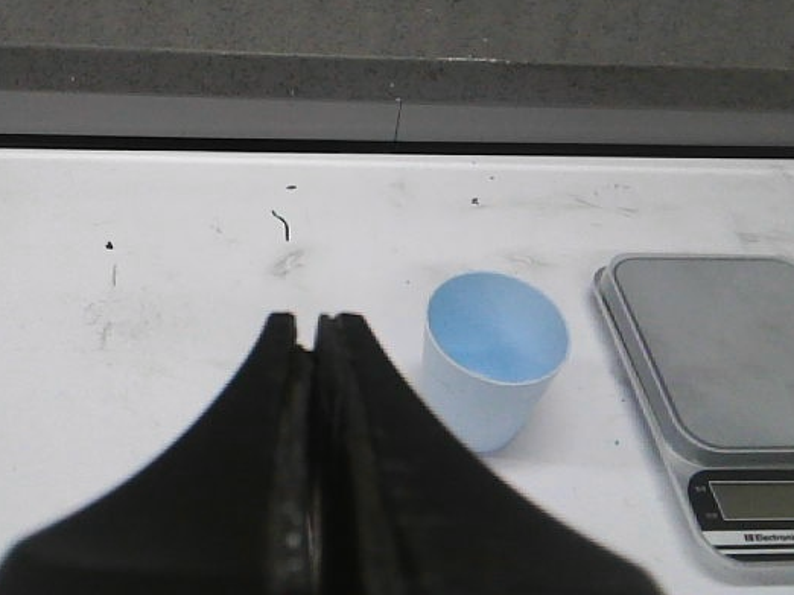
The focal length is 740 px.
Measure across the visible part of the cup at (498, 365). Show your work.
Real span ~ 7.3 cm
Endpoints: (426, 320), (542, 393)
Span in pixels = sqrt((542 - 426)**2 + (393 - 320)**2) = 137 px
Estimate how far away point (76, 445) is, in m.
0.41
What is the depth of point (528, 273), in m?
0.54
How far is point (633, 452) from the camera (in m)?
0.43
